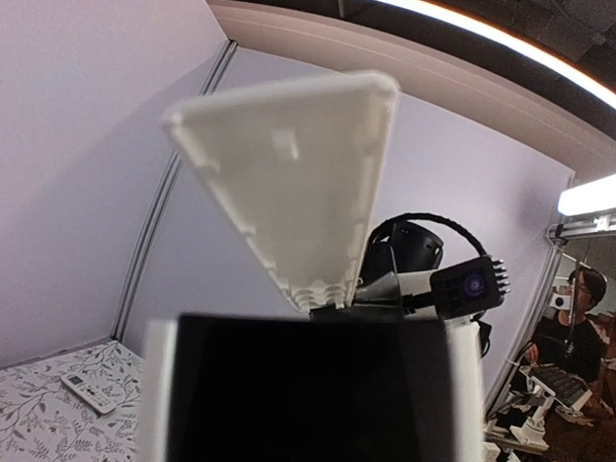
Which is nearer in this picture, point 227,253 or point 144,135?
point 144,135

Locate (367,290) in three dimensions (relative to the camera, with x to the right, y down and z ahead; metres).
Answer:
(0.036, 0.036, 0.200)

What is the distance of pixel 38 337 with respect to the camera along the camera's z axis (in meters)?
0.563

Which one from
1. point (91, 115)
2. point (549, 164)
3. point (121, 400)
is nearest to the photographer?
point (91, 115)

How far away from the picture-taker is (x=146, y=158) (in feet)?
2.500

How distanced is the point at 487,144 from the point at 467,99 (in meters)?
1.715

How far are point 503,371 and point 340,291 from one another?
0.821 m

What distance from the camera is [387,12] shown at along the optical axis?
2.212m

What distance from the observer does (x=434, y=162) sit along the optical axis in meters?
0.787

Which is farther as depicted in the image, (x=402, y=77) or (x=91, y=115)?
(x=402, y=77)

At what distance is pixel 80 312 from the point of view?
694 mm

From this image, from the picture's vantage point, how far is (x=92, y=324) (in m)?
0.752

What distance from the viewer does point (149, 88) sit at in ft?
2.176

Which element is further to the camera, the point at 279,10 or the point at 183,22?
the point at 279,10

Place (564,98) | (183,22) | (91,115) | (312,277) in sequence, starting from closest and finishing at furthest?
(312,277), (91,115), (183,22), (564,98)

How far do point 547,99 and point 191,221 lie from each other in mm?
2615

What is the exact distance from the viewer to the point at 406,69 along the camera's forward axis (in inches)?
87.44

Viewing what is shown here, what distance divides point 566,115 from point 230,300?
2.612 metres

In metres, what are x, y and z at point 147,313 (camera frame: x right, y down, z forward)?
(-0.458, 0.238, 0.872)

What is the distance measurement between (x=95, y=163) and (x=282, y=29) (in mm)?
2309

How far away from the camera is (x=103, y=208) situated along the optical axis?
2.210 feet

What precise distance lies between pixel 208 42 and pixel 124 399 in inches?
35.82

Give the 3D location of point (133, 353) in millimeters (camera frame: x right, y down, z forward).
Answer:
(-479, 342, 805)
